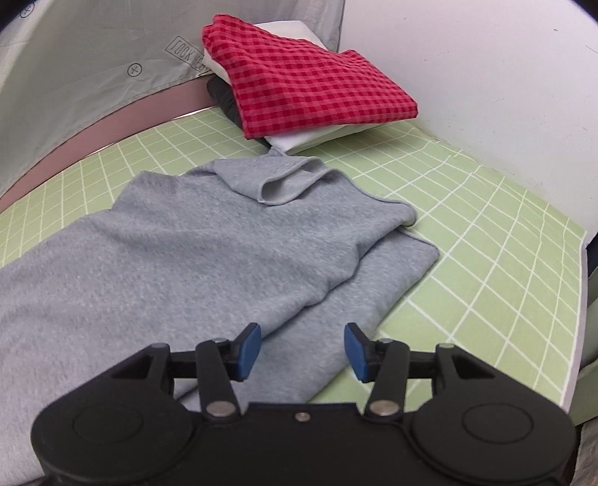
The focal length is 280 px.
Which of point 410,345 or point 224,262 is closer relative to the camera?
point 410,345

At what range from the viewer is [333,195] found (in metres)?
0.276

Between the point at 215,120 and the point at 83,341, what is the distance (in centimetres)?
40.9

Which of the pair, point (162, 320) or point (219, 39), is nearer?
point (162, 320)

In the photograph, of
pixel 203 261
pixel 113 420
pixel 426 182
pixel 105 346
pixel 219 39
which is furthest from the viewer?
pixel 426 182

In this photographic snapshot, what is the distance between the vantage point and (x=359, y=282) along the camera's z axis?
207mm

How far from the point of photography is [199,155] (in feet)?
1.113

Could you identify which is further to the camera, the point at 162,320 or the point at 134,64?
the point at 134,64

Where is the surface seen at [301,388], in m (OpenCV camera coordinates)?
(-0.002, 0.076, 0.152)

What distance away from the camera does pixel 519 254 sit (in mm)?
251

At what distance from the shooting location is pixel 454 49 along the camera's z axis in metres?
0.317

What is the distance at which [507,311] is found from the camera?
0.201 m

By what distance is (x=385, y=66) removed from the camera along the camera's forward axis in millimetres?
434

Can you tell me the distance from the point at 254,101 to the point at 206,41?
0.118 m

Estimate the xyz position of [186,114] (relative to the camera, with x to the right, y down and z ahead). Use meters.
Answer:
(-0.228, -0.276, 0.451)

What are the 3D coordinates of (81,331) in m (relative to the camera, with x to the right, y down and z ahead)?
(-0.168, 0.055, 0.154)

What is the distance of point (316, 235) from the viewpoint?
232 mm

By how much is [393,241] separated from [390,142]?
0.794ft

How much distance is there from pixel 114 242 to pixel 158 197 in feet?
0.232

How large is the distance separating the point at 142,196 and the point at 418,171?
13.30 inches

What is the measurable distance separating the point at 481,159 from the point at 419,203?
23.2 centimetres

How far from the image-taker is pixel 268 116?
0.296 metres

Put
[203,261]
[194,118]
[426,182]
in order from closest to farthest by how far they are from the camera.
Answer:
[203,261] → [426,182] → [194,118]
